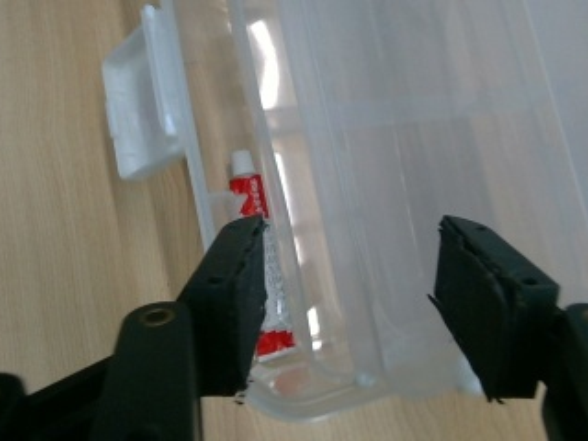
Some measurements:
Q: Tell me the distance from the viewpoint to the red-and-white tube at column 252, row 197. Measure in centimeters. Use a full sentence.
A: Measured from the camera, the red-and-white tube at column 252, row 197 is 25 centimetres away.
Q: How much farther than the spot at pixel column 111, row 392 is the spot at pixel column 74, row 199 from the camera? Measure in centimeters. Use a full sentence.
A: Subtracting the depth of the spot at pixel column 111, row 392 from that of the spot at pixel column 74, row 199 gives 20 centimetres.
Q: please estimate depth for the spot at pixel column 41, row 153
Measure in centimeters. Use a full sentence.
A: The z-distance from the camera to the spot at pixel column 41, row 153 is 25 centimetres.
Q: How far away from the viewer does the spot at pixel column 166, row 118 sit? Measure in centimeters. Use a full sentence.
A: Along the camera's viewing axis, the spot at pixel column 166, row 118 is 17 centimetres out.
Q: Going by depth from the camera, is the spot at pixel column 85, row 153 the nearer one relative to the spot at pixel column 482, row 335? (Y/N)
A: N
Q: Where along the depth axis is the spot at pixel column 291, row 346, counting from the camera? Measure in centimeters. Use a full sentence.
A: Measured from the camera, the spot at pixel column 291, row 346 is 26 centimetres away.
